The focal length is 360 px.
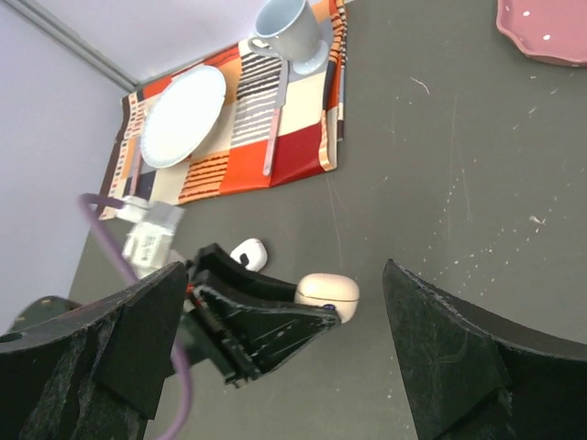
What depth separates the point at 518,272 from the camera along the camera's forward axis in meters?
0.33

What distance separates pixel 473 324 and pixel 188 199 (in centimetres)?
56.0

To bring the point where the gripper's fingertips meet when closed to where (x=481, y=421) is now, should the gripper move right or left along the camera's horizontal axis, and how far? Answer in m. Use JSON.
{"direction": "right", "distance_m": 0.044}

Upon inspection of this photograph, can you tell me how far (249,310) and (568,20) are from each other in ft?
1.45

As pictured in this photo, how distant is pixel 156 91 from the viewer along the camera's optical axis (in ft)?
2.55

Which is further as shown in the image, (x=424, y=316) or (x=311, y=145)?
(x=311, y=145)

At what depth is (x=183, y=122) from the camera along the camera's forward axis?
67.0cm

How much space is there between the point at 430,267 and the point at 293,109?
0.32 meters

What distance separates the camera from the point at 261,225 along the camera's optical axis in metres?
0.51

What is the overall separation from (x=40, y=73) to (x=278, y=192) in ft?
1.97

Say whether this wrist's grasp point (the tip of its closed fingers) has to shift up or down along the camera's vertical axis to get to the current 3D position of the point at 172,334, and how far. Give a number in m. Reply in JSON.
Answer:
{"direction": "down", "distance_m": 0.021}

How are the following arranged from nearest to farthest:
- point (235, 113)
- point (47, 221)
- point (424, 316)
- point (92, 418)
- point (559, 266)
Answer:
point (92, 418)
point (424, 316)
point (559, 266)
point (235, 113)
point (47, 221)

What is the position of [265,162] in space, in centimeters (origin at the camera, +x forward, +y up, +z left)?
(53.3, 8.9, 4.1)

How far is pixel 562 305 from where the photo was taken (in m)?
0.30

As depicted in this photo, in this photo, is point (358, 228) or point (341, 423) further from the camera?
point (358, 228)

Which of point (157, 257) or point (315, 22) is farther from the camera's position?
point (315, 22)

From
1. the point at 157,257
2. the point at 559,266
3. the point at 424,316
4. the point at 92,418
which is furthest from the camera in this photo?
the point at 559,266

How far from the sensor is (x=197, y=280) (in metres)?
0.26

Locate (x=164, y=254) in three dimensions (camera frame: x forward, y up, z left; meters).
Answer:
(0.260, -0.023, 0.093)

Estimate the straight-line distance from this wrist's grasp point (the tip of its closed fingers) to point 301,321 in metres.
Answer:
0.15

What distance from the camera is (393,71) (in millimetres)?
483

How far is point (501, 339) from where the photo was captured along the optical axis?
0.243 ft

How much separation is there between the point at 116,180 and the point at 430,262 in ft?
2.16

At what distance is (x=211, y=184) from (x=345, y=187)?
23.4cm

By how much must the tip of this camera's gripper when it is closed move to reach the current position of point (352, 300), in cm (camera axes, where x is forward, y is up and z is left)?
(15.2, -4.5, -5.3)

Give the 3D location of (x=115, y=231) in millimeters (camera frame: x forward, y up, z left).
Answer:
(693, -16, 346)

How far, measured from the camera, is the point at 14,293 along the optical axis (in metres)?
0.66
